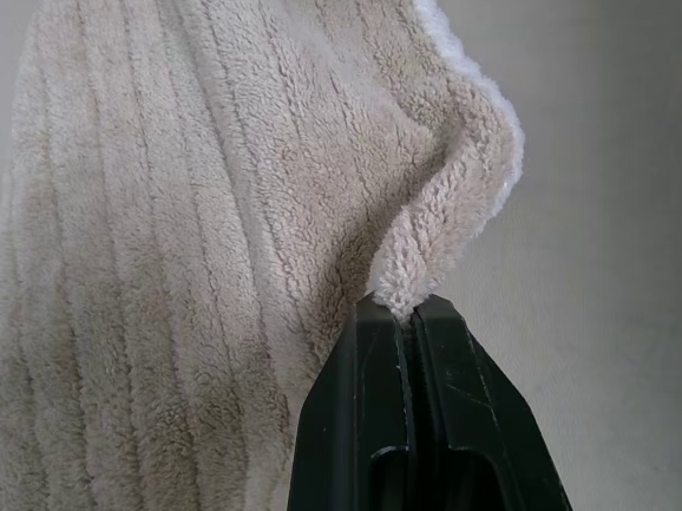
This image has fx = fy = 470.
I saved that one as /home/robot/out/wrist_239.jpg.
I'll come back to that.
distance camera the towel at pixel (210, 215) That's 11.5 cm.
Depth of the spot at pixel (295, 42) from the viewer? Looks like 11.9 cm.
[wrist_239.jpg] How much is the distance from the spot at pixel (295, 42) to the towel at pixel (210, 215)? I'd say 4.9 cm.
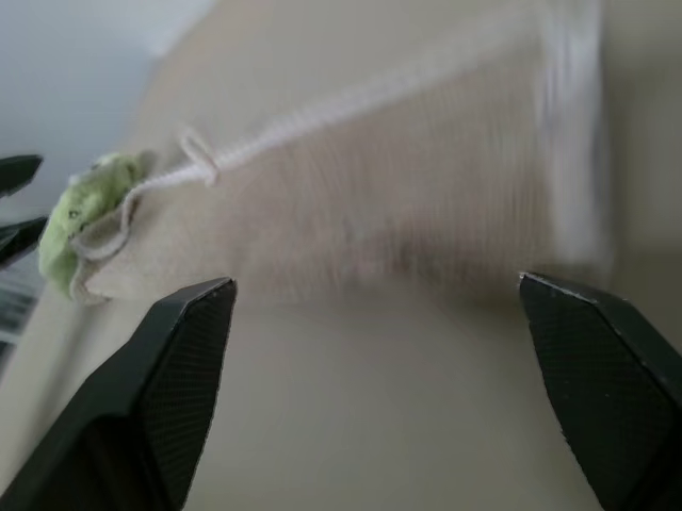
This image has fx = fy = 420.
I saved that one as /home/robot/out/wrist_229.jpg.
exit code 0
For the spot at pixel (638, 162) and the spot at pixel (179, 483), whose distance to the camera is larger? Farther: the spot at pixel (638, 162)
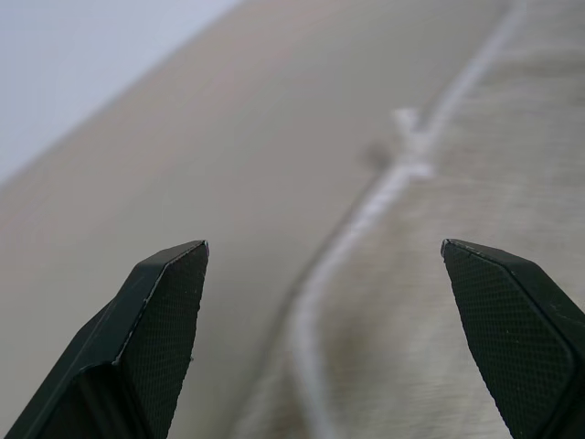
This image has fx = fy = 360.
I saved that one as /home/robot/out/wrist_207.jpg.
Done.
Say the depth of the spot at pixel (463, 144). The camera is 22.2 cm from the spot at pixel (463, 144).
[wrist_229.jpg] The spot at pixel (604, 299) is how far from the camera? It's 7.3 cm away.
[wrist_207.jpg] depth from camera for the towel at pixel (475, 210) It's 19.0 cm away.
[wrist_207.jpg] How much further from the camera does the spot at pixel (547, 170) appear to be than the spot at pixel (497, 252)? Depth difference is 10.8 cm.
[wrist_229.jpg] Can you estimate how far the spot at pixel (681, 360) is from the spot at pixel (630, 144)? Estimated: 6.2 cm.
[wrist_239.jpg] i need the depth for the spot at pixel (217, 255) Looks like 11.1 cm.
